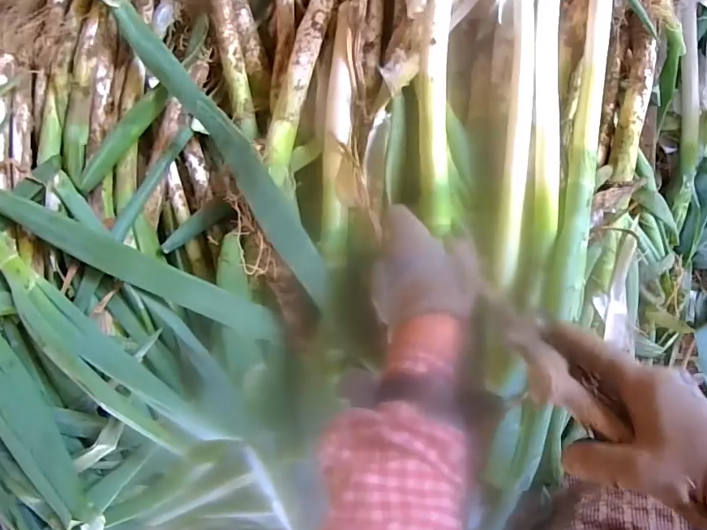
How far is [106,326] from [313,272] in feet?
0.773

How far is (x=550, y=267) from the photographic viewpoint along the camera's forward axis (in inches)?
16.36

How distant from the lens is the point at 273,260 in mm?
473

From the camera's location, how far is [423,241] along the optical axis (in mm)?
411

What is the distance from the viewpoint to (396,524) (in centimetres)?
25.8

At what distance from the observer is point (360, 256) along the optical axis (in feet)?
1.677

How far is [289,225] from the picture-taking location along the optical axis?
1.569 feet

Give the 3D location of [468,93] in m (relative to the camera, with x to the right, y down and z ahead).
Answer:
(0.113, -0.184, 0.499)

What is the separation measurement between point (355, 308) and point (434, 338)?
171mm

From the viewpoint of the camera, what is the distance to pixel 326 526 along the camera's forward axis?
26.6cm

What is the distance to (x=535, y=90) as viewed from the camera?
16.81 inches

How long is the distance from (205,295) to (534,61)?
15.48 inches

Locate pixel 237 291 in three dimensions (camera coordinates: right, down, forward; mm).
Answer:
(-119, 24, 498)

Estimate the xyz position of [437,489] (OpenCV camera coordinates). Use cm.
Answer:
(4.7, 13.6, 27.9)

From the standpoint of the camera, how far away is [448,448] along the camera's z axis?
0.297m

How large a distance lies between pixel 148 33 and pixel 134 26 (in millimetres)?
21
